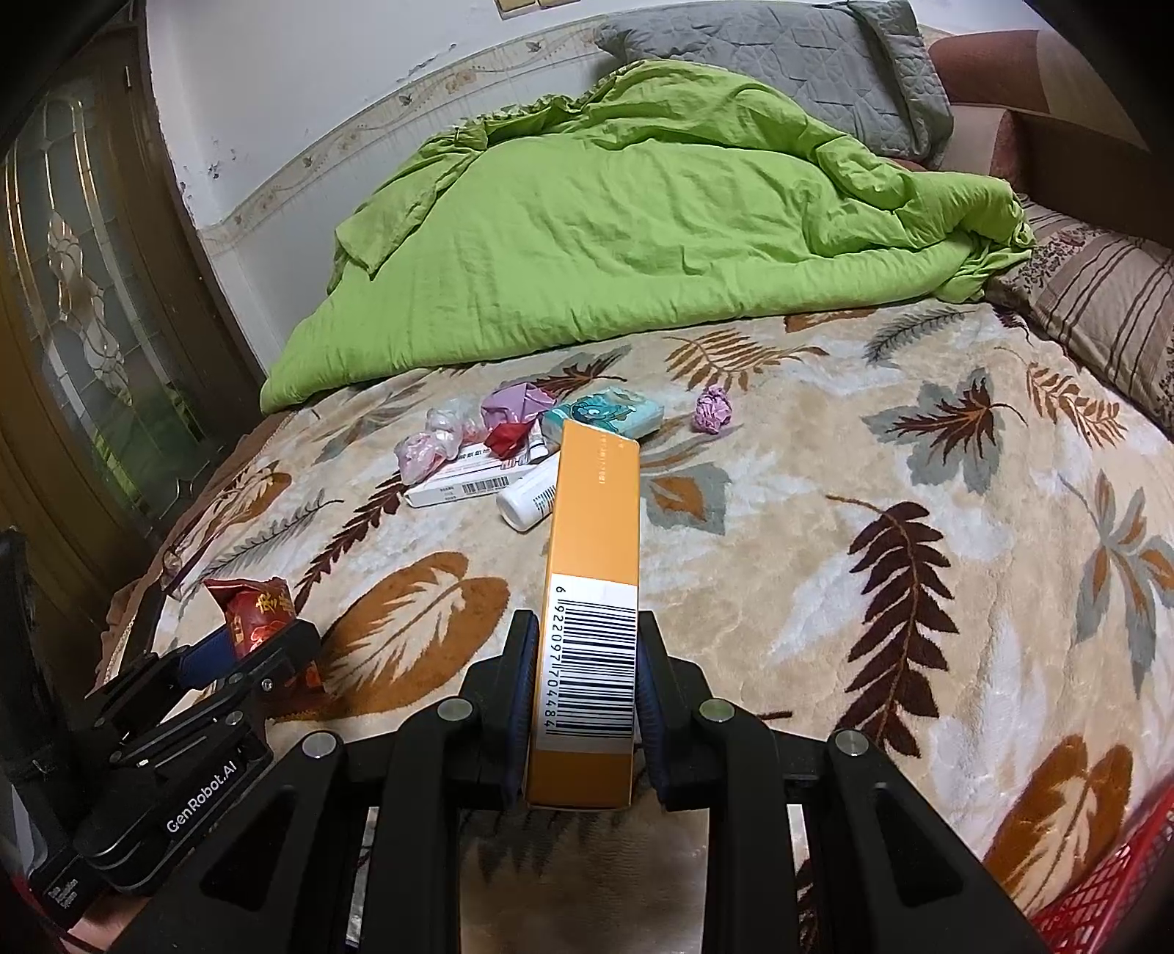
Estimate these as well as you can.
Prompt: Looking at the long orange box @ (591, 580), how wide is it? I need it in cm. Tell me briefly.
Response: roughly 2.4 cm

